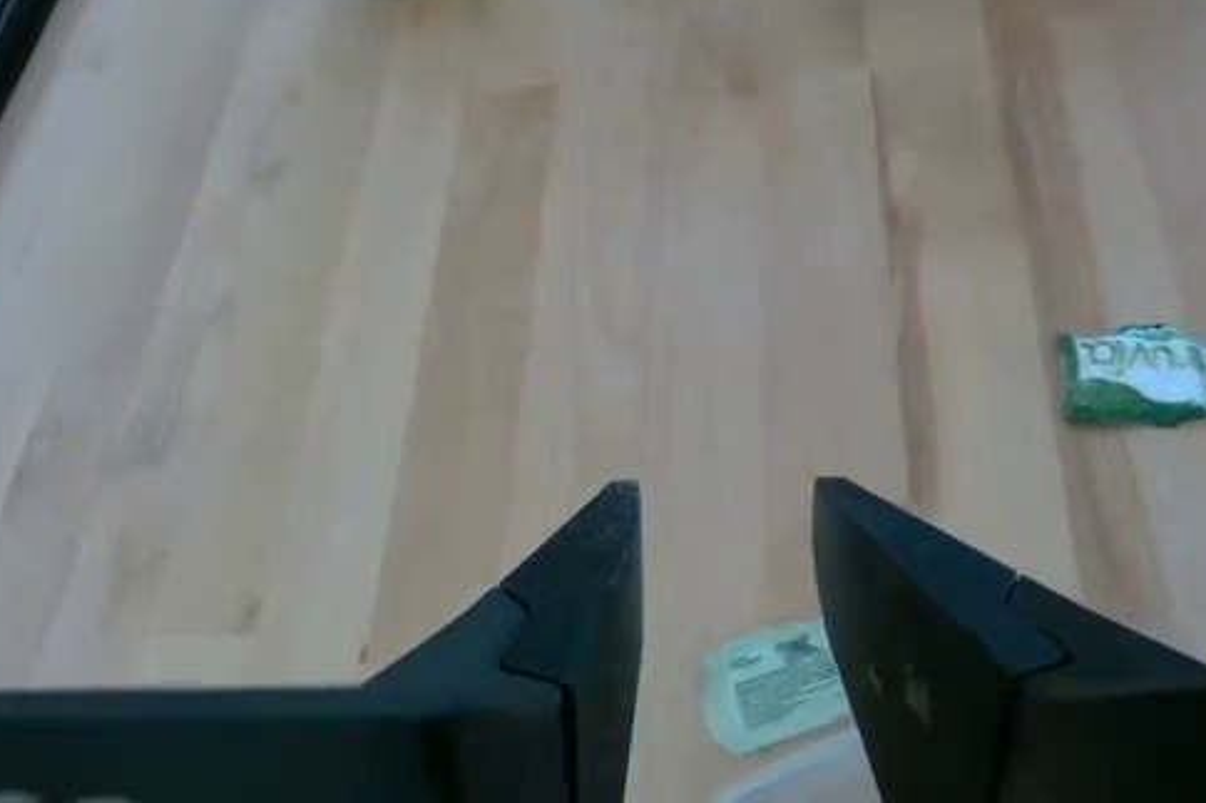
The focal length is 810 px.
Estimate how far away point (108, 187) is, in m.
0.416
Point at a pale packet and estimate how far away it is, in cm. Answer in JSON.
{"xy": [769, 679], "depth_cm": 24.3}
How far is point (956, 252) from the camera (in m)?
0.293
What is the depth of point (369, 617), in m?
0.281
